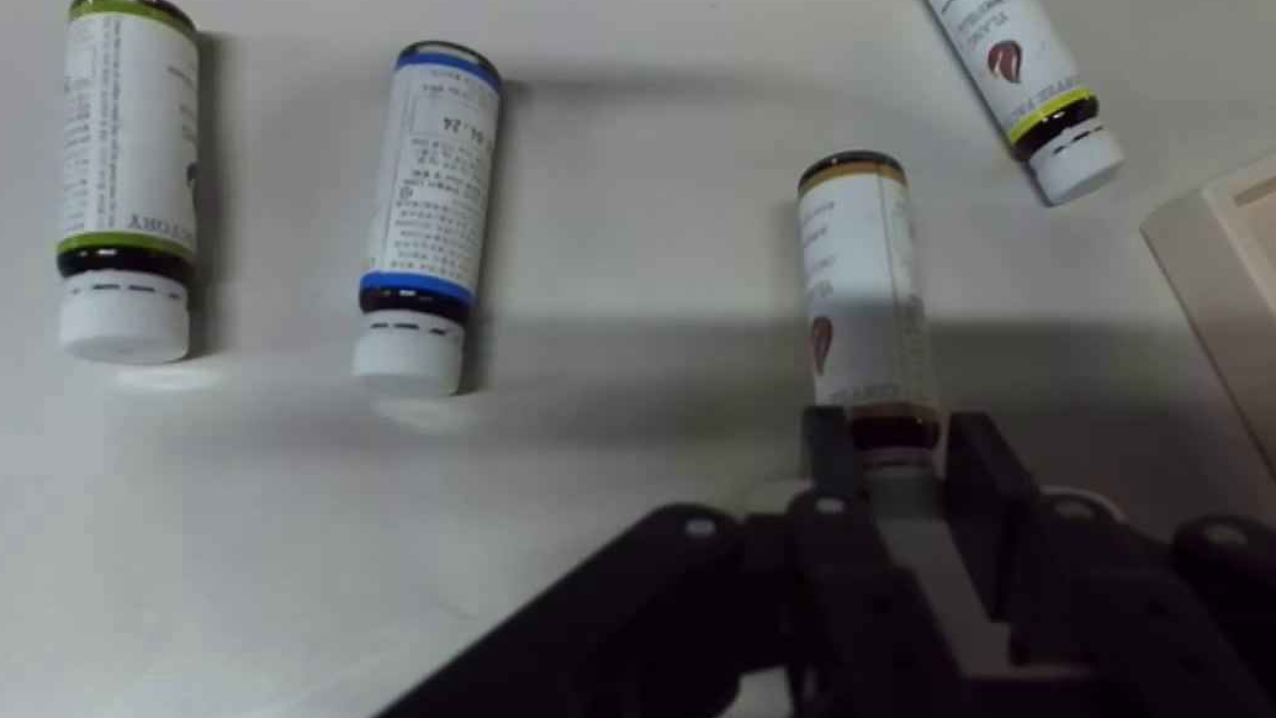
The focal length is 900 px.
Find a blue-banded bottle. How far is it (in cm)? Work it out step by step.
Location: (429, 186)
Opposite edges: (403, 397), (451, 43)
Size in the image = sqrt((451 - 403)**2 + (397 - 43)**2) = 357 px
Physical size ~ 7.9 cm
Depth = focal length * physical size / size in the image = 900 * 7.9 / 357 = 19.9 cm
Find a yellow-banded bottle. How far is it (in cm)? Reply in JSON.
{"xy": [1009, 46], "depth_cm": 23.8}
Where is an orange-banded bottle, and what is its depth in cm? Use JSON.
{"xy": [864, 281], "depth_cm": 18.6}
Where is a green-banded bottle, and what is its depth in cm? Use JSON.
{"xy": [130, 157], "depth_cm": 18.2}
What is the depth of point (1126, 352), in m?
0.24
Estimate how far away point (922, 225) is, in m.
0.24
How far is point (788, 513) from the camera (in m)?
0.13
